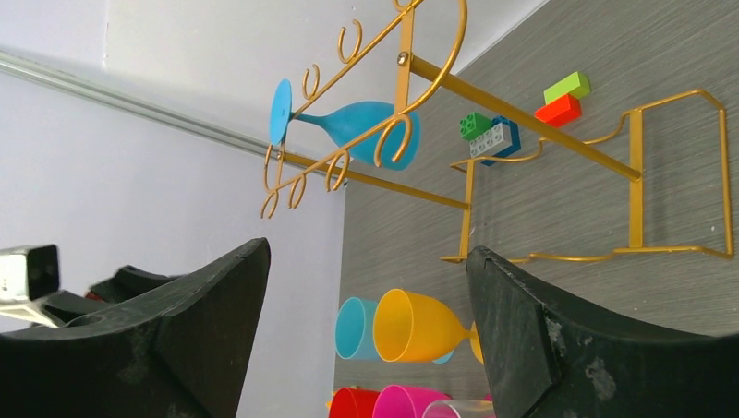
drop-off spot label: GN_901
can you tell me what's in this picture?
a dark two-fingered gripper is near some colorful plastic goblets, with a gold wire rack holding a blue goblet and a few toy bricks behind it.

Do you think the rack near (514, 113) or point (623, 27) is closer to the camera? Tell me briefly.
The rack near (514, 113).

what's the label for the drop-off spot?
GN_901

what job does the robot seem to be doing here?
hanging plastic goblets on a rack

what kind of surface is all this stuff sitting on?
it's a gray surface with a wood-grain look.

